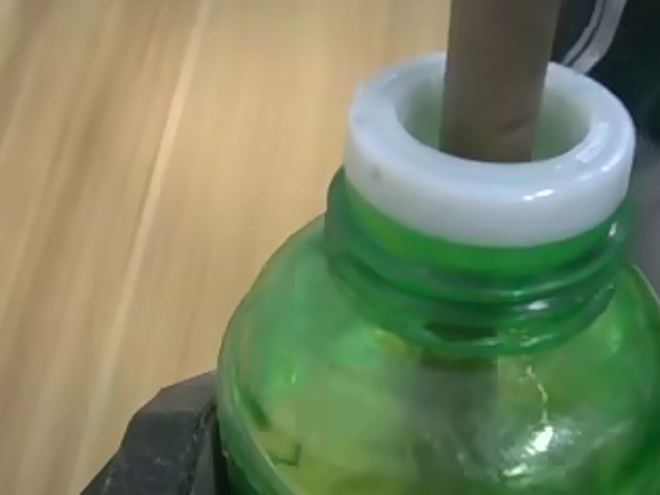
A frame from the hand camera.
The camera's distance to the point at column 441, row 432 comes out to 0.063 m.
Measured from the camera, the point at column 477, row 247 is 0.057 m away.
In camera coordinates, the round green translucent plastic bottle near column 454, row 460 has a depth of 0.062 m.
